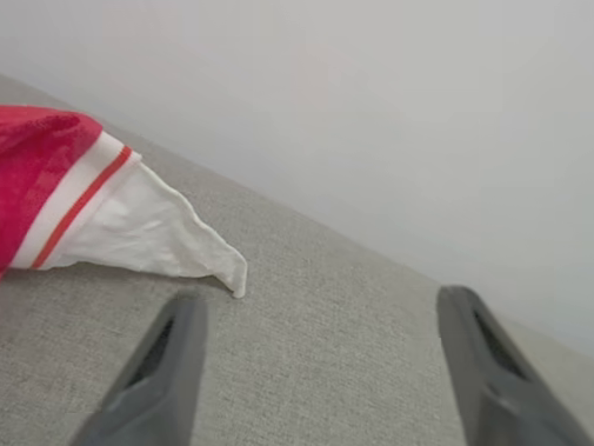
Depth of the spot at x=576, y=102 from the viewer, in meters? Approximately 0.550 meters
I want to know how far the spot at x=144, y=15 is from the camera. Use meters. Approximately 0.529 meters
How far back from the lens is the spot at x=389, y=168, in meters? Approximately 0.593 meters
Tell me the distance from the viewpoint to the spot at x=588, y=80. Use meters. Approximately 0.538 meters
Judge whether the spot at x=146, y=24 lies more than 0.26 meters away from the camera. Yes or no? Yes
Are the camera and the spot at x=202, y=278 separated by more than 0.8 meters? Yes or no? No
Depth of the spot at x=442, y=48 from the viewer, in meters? Approximately 0.531 meters
